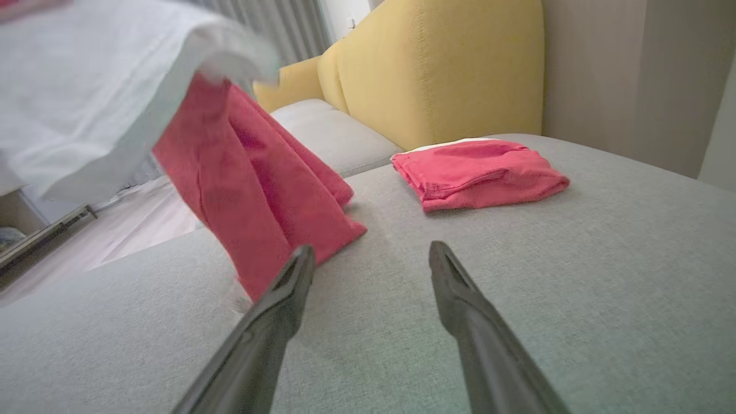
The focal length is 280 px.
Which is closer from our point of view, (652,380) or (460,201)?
(652,380)

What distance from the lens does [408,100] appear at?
0.641m

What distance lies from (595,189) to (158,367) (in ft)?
1.429

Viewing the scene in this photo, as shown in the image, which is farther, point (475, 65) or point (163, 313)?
point (475, 65)

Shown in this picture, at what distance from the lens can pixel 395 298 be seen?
0.740ft

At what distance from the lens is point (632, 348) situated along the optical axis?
157 mm

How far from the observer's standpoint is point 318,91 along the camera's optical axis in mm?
2556

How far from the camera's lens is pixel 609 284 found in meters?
0.193

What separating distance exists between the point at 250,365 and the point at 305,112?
182.1 cm

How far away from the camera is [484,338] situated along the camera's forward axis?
6.9cm

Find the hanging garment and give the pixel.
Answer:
[248, 189]

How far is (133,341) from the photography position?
25.6 centimetres

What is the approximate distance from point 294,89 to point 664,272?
9.292 feet

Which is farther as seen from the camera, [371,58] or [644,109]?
[371,58]

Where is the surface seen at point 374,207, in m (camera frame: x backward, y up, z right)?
(-0.350, 0.027, 0.007)

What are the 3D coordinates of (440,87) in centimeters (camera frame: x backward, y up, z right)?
(-57.9, 29.3, 14.8)

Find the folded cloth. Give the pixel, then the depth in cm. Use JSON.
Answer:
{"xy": [476, 172], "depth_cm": 28.8}

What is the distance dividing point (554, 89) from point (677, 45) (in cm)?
20.9

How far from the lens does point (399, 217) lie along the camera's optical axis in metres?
0.316
